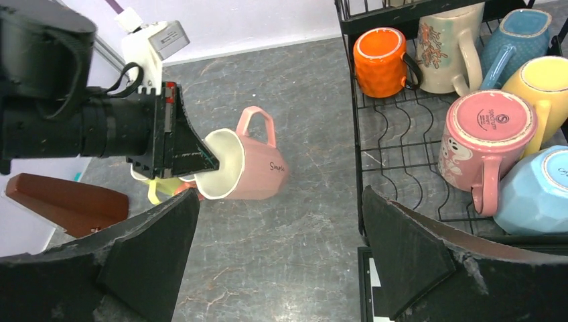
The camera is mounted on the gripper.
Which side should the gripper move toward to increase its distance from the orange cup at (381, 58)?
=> Left
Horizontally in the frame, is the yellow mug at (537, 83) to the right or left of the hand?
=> Right
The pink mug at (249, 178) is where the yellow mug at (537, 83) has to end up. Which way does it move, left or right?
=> Left
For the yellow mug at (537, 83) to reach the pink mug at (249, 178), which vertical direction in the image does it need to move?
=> Down
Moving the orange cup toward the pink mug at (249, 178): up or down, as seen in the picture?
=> Down
